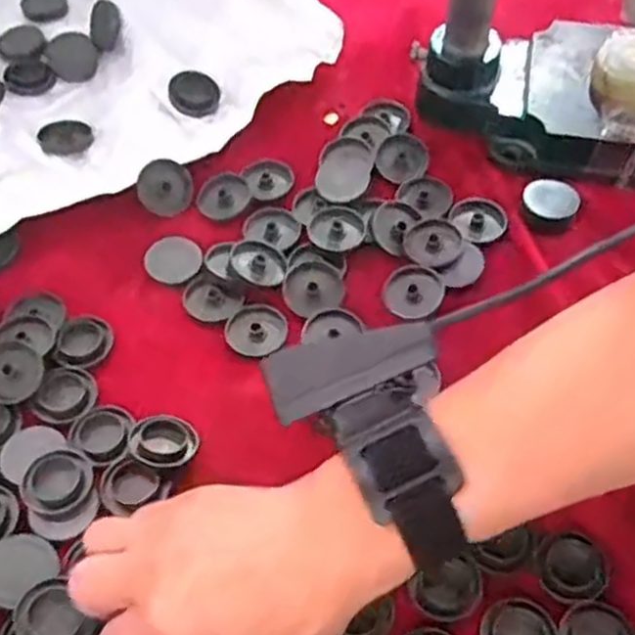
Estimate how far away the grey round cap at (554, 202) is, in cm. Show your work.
Edges: (521, 200), (581, 200)
Physical size ≈ 3.6 cm
Size in the image = 581 - 521 = 60 px
Focal length ≈ 760 px
Distance = focal length × physical size / size in the image = 760 × 3.6 / 60 = 45.6 cm
